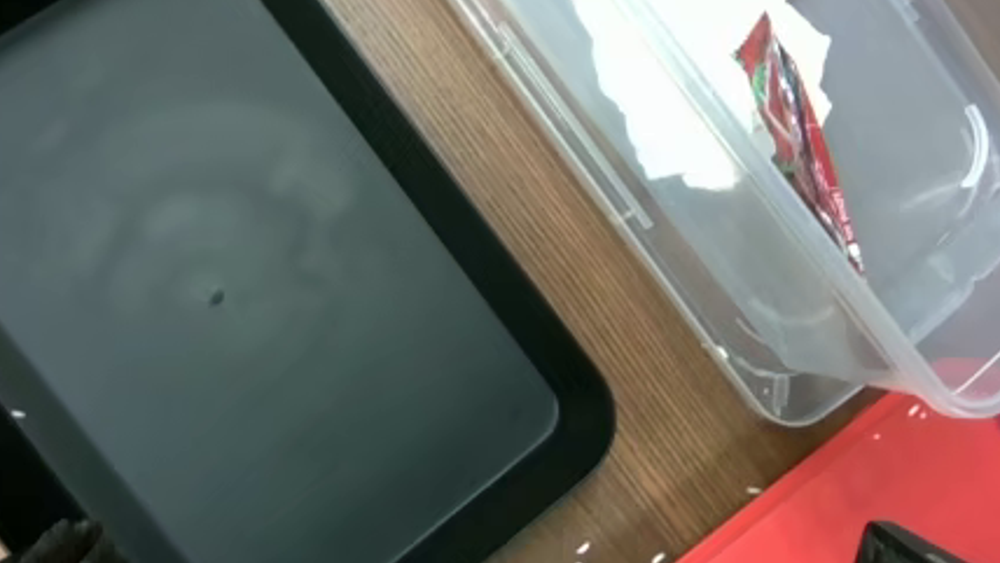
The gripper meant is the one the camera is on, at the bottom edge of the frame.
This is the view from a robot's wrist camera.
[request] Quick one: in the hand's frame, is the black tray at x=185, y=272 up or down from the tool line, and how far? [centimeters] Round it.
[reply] Go 5 cm down.
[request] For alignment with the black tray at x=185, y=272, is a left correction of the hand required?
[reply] yes
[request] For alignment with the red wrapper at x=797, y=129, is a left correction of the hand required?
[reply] no
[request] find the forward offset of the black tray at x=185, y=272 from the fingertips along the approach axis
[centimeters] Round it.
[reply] About 19 cm, forward only.
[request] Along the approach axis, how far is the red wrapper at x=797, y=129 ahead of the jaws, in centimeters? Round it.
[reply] 20 cm ahead.
